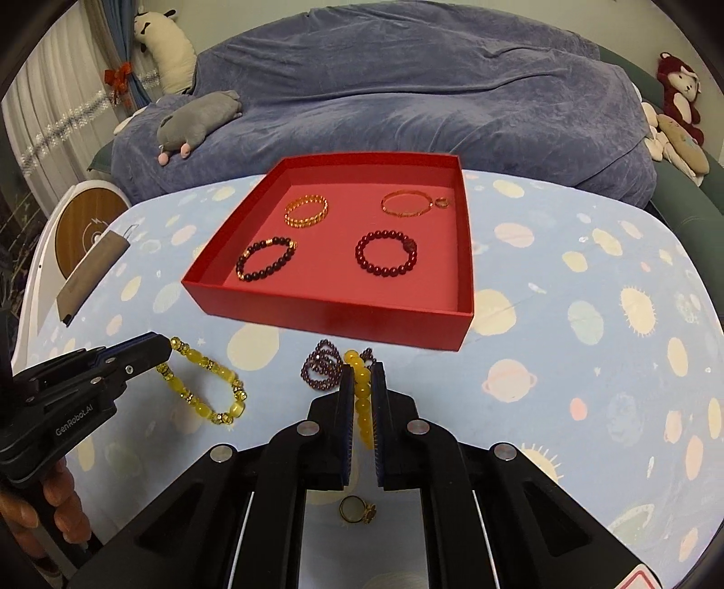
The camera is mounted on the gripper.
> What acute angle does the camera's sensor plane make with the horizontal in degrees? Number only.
39
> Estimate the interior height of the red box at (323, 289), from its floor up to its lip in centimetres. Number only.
4.9
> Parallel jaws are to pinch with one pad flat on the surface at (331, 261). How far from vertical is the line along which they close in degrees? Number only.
1
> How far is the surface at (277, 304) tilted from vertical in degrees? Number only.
1
